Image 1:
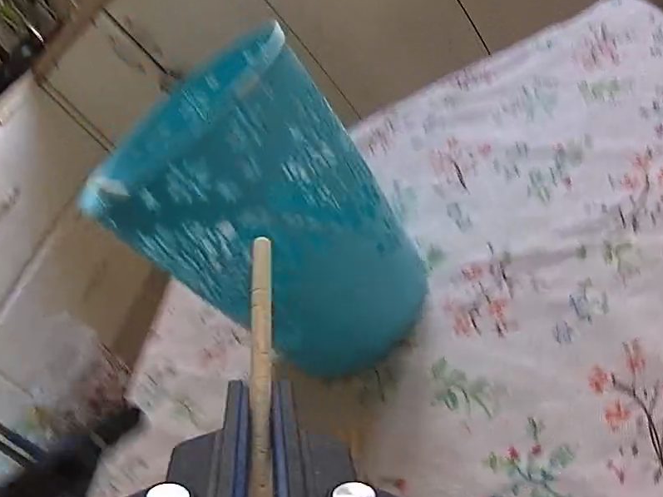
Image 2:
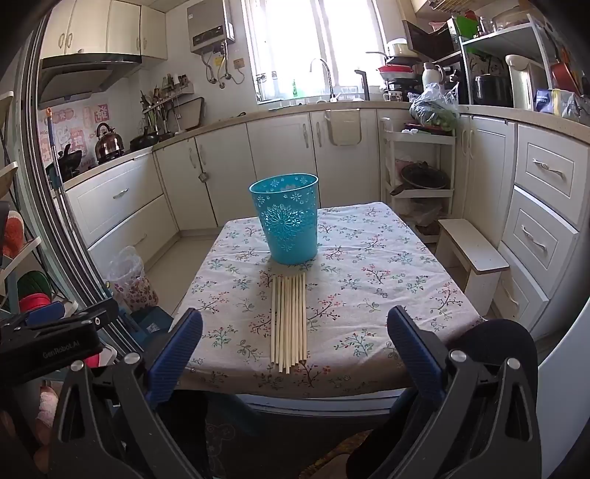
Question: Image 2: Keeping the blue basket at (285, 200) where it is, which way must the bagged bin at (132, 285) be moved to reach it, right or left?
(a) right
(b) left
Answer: (a) right

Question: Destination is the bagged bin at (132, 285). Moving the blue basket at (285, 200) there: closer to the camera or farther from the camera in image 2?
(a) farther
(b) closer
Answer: (a) farther

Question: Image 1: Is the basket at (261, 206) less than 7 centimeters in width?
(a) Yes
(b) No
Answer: (b) No

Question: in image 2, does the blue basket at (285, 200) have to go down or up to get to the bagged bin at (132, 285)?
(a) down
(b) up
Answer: (a) down

